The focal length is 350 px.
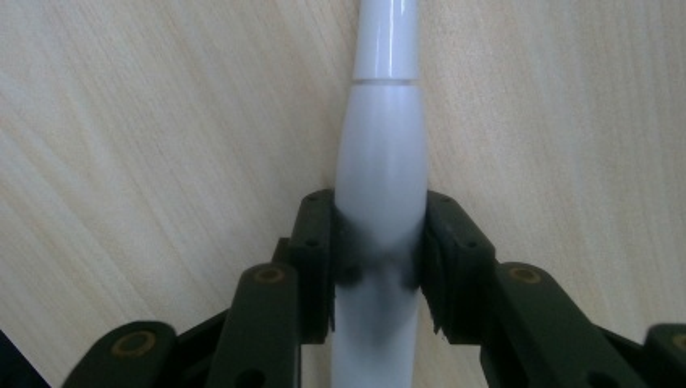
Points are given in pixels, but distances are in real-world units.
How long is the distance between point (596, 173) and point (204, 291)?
5.27 inches

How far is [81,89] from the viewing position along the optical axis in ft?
0.329

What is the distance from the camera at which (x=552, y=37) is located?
0.316 ft

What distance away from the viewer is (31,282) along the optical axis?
0.120 meters

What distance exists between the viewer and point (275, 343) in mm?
52

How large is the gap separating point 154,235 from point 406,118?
0.090 meters

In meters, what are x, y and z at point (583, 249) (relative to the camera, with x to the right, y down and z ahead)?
(0.081, 0.019, 0.117)

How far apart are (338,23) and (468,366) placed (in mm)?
128

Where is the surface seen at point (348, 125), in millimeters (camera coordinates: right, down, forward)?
(1, -16, 81)

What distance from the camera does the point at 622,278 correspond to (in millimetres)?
121

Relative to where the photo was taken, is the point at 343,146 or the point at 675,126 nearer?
the point at 343,146

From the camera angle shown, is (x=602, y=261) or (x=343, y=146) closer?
(x=343, y=146)

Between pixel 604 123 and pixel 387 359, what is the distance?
3.66 inches

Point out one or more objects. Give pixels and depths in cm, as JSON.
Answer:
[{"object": "white electric toothbrush", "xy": [384, 162], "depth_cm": 7.9}]

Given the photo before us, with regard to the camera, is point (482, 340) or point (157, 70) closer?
point (482, 340)

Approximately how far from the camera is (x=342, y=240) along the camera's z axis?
0.086 meters

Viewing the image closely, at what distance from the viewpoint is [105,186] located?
0.110 meters

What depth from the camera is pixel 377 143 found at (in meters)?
0.078
